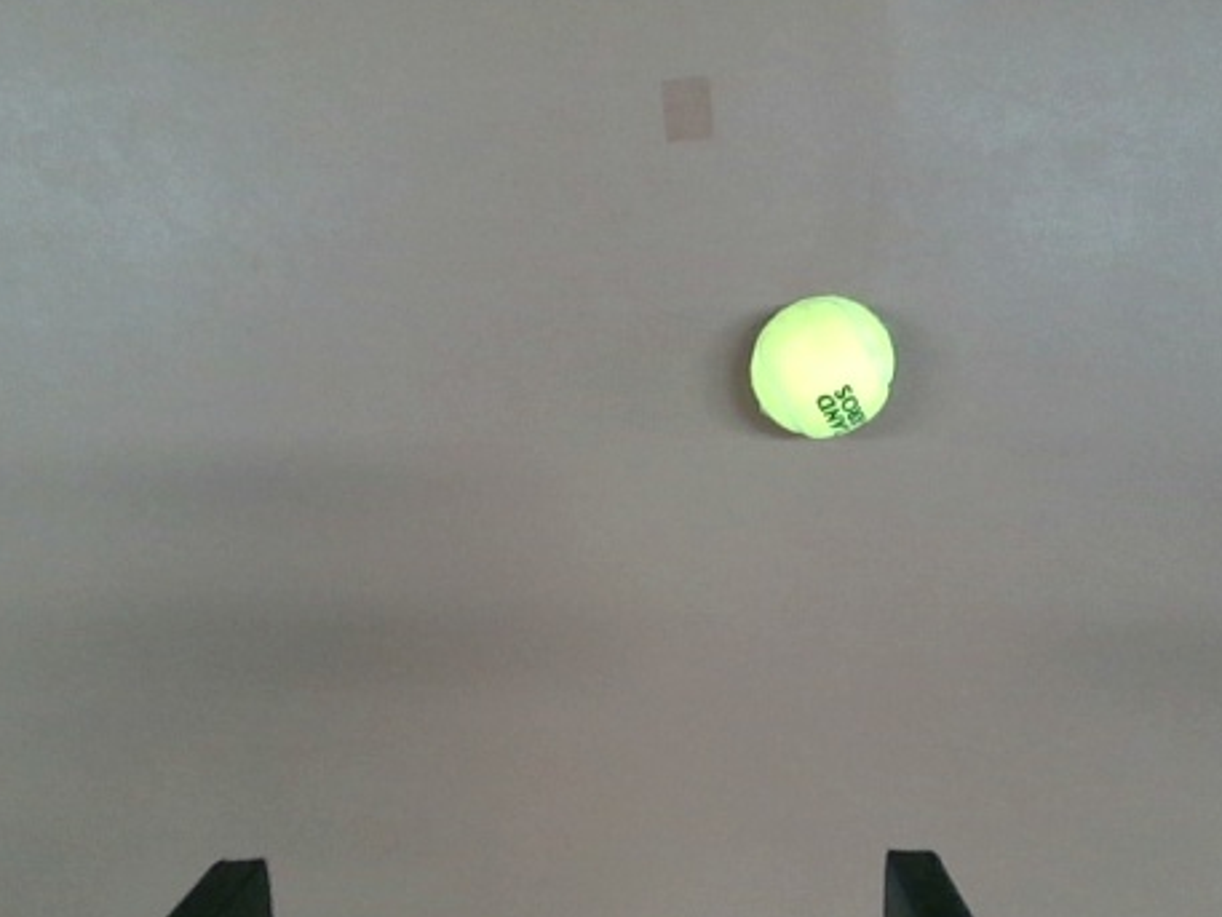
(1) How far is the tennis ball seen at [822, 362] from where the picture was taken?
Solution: 19.1 inches.
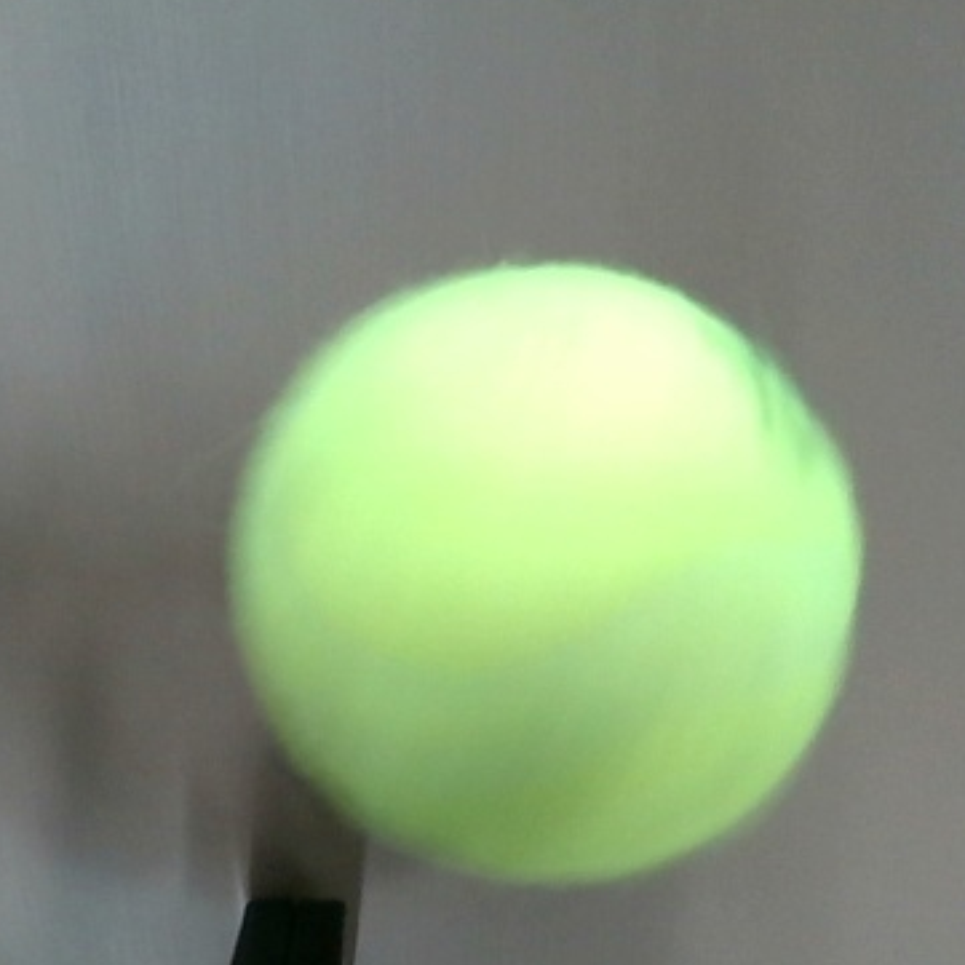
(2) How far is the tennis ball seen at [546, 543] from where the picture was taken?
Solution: 5.4 inches.
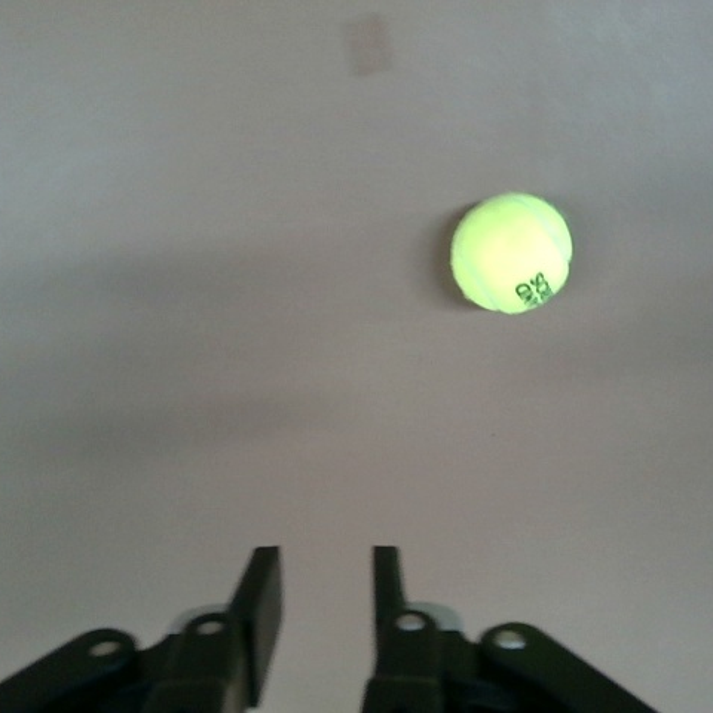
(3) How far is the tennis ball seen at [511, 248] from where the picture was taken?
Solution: 12.7 inches.
